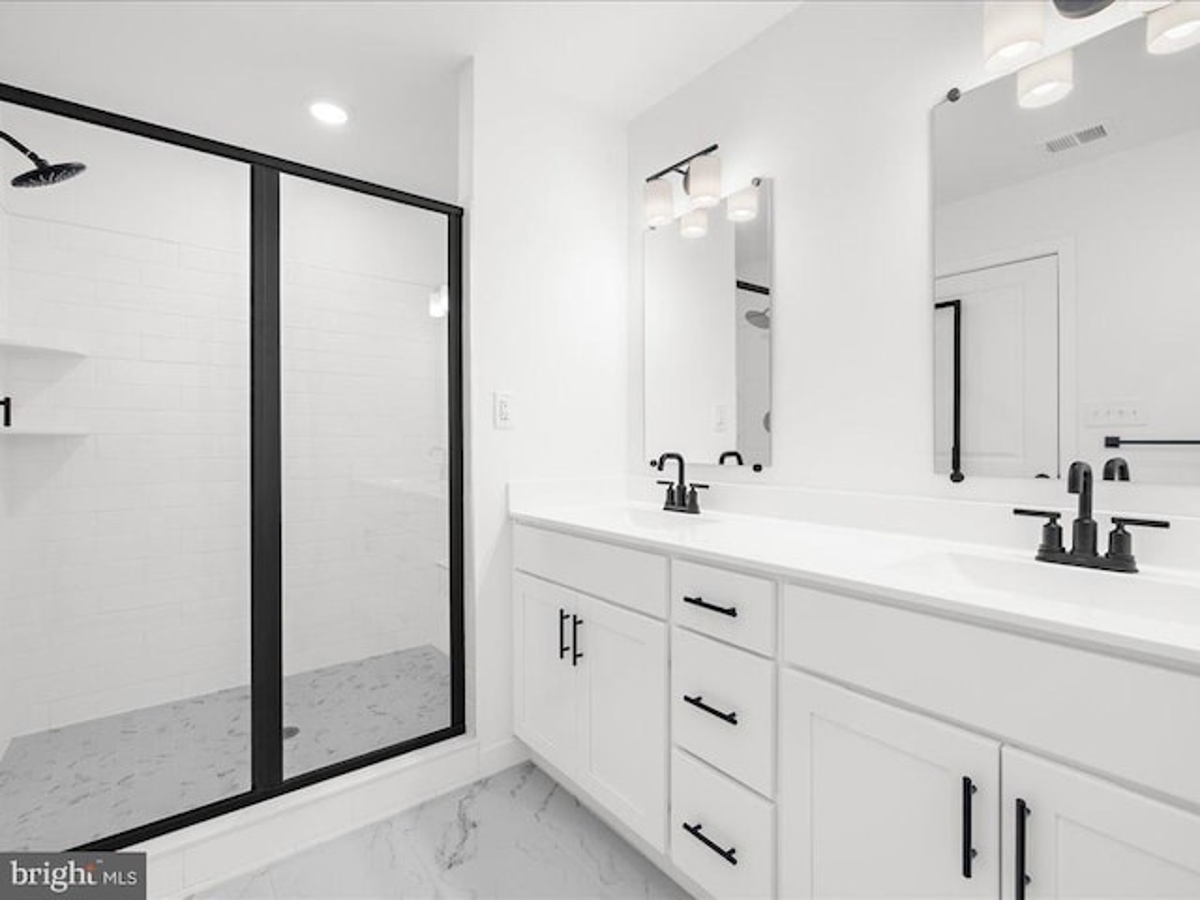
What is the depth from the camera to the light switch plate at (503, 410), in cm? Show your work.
Opposite edges: (503, 391), (503, 430)
Actual span across the view ≈ 13.4 cm
Apparent span = 430 − 391 = 39 px
Focal length ≈ 590 px
Distance from the camera = focal length × actual span / apparent span = 590 × 13.4 / 39 = 202.7 cm
